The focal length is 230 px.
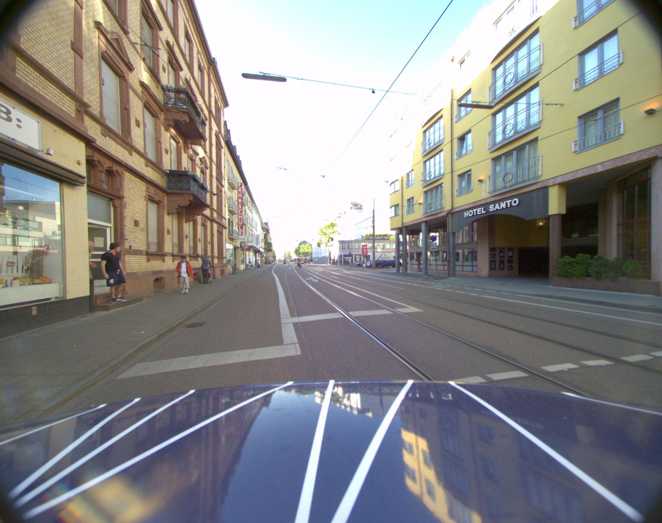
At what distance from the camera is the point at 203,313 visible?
25.5ft

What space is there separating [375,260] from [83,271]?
112ft

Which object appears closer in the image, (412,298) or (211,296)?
(412,298)

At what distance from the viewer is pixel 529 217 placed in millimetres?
12327

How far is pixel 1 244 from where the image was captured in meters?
4.75

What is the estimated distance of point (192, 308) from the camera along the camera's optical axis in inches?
319

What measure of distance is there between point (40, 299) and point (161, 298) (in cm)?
471

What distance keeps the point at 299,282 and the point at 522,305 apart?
12.6 meters

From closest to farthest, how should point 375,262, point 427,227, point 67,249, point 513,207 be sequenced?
point 67,249 < point 513,207 < point 427,227 < point 375,262

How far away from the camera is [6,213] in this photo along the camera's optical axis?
5220 mm

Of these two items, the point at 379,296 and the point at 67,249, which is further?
the point at 379,296

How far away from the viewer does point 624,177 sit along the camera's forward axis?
9890 millimetres

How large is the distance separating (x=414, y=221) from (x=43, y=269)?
75.6 ft

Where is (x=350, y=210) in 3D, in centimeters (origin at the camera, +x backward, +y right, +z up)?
(-6731, 523, 1541)

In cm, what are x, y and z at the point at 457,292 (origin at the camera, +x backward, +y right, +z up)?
(-1145, 618, -139)

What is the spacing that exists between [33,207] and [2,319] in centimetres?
251

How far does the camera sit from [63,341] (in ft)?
14.9

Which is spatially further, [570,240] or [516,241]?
[516,241]

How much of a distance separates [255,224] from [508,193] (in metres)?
45.7

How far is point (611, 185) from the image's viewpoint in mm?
10703

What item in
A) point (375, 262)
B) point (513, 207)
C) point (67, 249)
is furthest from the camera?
point (375, 262)

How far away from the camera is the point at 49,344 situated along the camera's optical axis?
4422 millimetres

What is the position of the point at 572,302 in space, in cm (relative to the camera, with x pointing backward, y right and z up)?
(-848, 879, -140)
